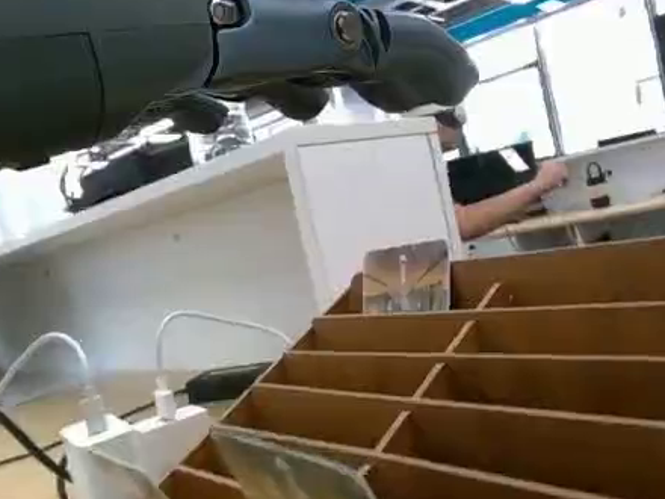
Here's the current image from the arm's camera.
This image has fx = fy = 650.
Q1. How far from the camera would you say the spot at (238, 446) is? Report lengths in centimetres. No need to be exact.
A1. The spot at (238, 446) sits about 15 cm away.

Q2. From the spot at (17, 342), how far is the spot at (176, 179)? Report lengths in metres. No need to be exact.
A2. 0.84 m

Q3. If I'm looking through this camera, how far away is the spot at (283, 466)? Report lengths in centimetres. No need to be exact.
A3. Approximately 14 cm.

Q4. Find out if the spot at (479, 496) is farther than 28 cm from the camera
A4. No

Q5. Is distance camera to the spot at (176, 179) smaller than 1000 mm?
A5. Yes

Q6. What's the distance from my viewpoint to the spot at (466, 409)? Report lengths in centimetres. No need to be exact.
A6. About 21 cm.

